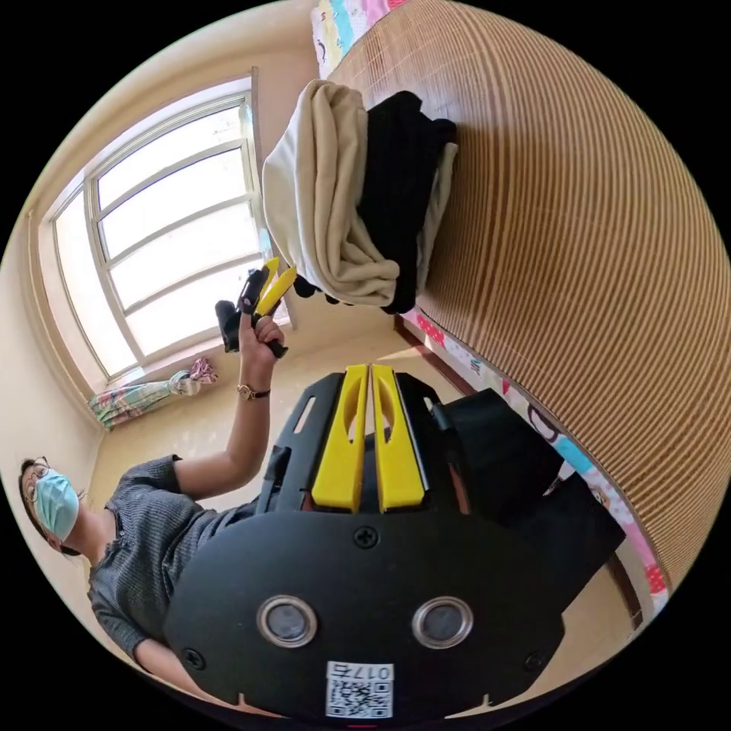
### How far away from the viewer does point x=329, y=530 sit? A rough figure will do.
Approximately 5 centimeters

